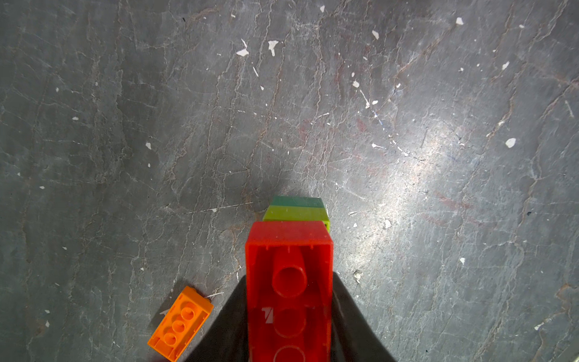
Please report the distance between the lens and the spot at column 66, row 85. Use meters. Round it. Roughly 0.17 m.
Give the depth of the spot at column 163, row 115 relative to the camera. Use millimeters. 172 mm, roughly.
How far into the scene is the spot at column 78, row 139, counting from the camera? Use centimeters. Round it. The camera is 18 cm from the spot at column 78, row 139.
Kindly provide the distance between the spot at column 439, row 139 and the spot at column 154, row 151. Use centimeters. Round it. Somewhere around 24 cm.
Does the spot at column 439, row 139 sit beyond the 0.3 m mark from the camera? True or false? false
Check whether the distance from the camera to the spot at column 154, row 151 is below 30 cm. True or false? true
